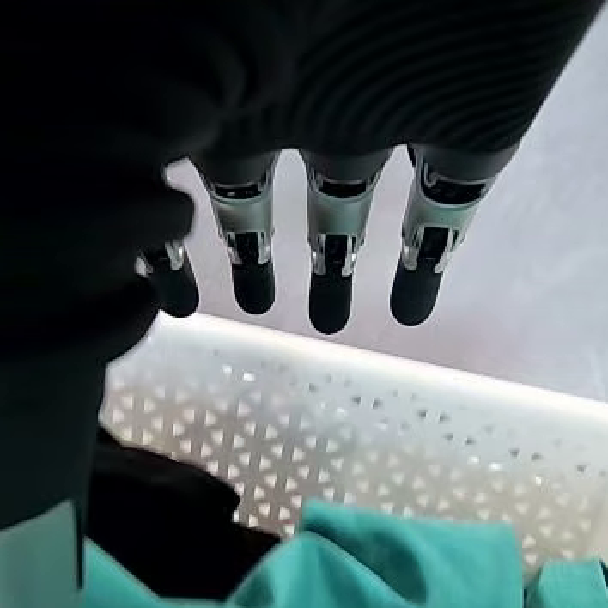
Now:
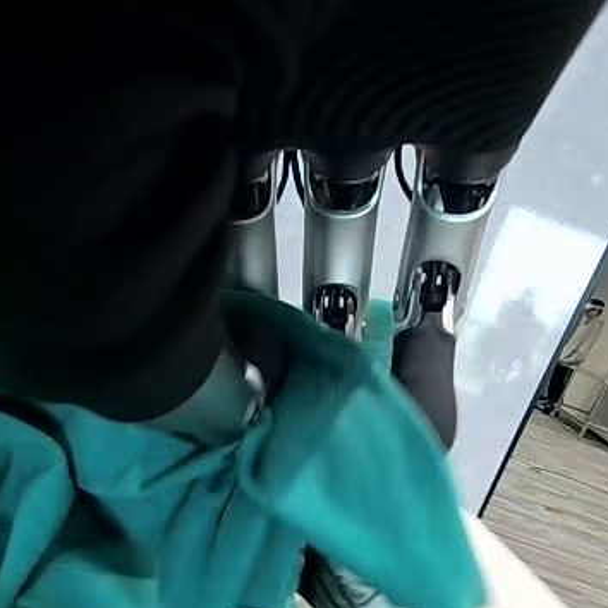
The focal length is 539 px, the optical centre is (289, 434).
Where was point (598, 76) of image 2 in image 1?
out of view
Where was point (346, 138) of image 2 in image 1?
on the gripper
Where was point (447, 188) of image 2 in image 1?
on the gripper
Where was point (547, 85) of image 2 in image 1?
on the gripper
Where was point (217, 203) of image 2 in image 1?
on the gripper
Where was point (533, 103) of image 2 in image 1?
on the gripper
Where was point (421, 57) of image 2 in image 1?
on the gripper
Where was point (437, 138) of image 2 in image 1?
on the gripper
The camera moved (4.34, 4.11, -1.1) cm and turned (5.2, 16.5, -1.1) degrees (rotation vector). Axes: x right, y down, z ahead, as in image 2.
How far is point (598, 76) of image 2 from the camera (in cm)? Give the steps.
Match in image 1: out of view, so can't triangulate
Depth ≈ 46.4 cm
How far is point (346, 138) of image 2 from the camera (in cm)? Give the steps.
Match in image 1: it moves with the camera, so can't triangulate
Depth ≈ 7.3 cm
